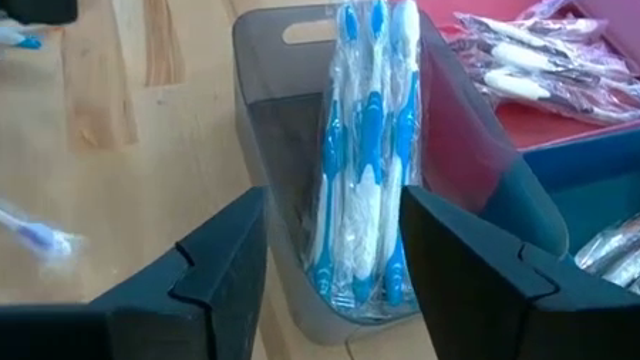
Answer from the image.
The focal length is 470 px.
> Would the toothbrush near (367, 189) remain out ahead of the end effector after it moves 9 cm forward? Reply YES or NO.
YES
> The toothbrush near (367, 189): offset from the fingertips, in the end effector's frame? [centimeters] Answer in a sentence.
In the gripper frame, the offset from the fingertips to the toothbrush near (367, 189) is 2.5 cm right, 6.3 cm down and 13.1 cm forward.
